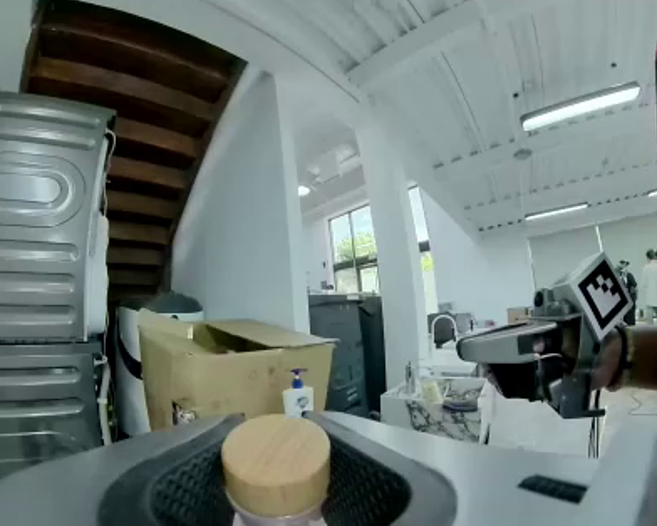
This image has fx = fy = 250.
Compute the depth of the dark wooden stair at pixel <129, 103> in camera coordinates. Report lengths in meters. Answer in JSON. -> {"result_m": 1.096}
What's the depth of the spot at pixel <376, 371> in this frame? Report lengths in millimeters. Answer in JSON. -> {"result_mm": 1769}
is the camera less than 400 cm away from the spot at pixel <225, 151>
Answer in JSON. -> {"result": true}
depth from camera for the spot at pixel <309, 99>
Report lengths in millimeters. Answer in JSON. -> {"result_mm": 1712}
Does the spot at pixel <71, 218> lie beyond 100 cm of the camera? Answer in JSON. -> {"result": false}
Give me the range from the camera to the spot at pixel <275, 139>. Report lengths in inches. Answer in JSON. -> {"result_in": 51.5}
